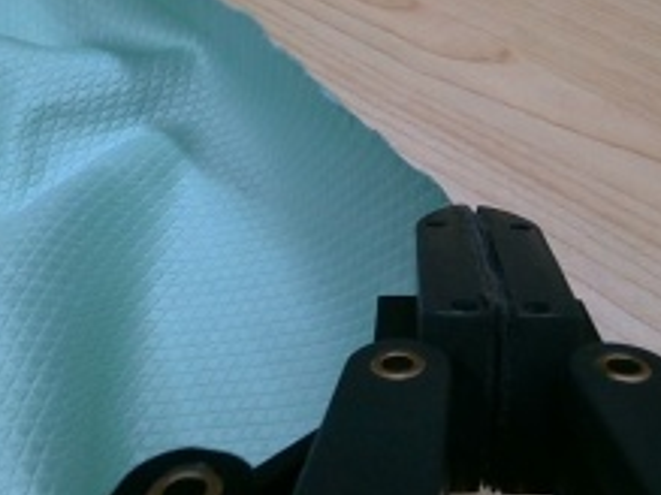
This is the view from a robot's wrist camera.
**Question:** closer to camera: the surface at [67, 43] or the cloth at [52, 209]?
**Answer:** the cloth at [52, 209]

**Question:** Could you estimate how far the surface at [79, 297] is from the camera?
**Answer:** 5.4 in

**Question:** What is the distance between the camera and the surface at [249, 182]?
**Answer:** 6.5 in

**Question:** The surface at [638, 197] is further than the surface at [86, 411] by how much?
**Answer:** 1.4 in

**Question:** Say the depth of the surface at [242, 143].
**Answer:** 6.8 in

